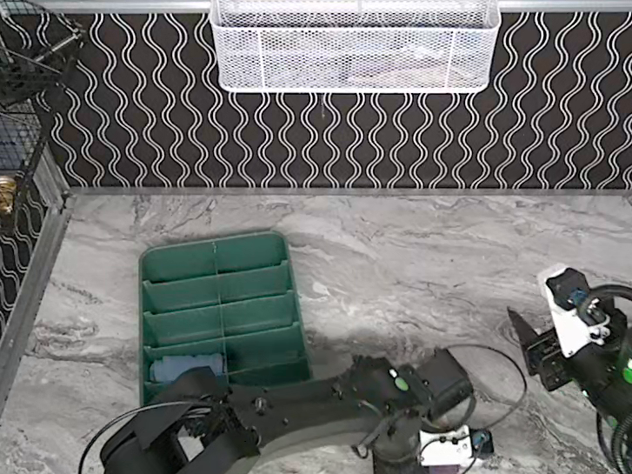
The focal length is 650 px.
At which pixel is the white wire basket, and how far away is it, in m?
(263, 44), 0.874 m
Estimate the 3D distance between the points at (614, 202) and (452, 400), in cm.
67.2
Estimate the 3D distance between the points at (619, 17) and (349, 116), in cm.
45.3
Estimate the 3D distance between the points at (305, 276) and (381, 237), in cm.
16.3
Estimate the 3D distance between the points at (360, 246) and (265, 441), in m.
0.662
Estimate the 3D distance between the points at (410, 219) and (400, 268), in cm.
11.9
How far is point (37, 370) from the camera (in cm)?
99.9
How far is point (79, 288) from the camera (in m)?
1.090
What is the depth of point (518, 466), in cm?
90.2
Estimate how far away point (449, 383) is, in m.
0.720
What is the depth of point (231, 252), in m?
1.045
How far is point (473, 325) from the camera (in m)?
1.050
